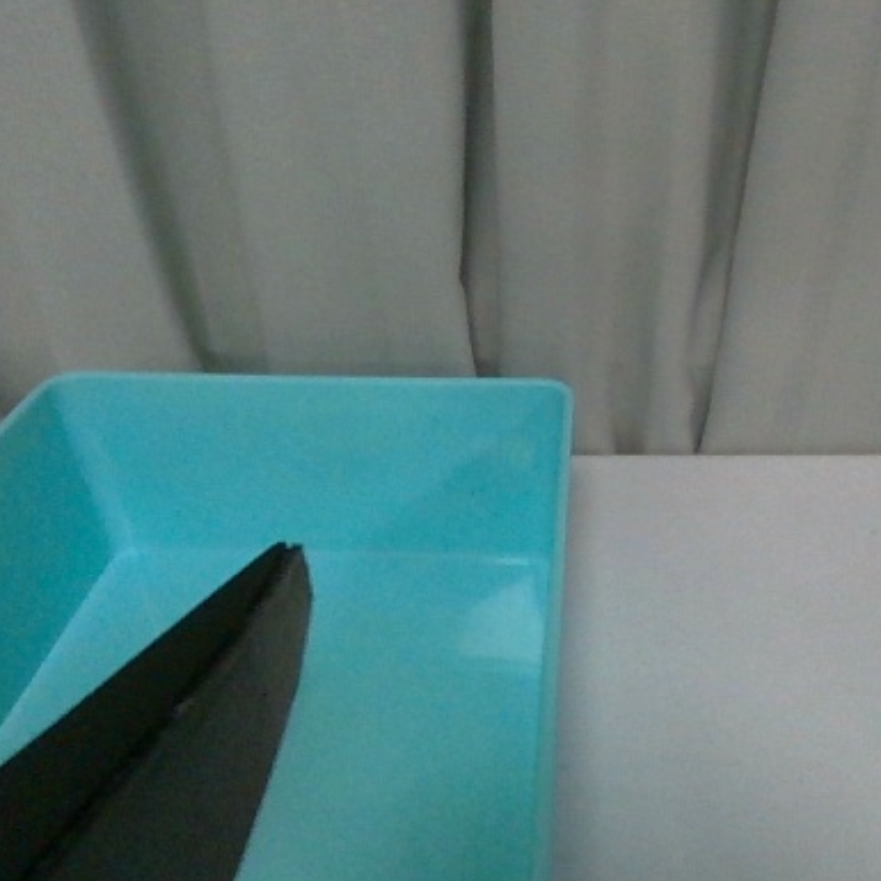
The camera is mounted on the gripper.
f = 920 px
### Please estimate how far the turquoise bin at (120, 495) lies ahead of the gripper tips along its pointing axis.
27.5 centimetres

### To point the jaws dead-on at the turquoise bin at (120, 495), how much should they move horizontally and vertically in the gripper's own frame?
23.1 centimetres to the left, 21.1 centimetres down

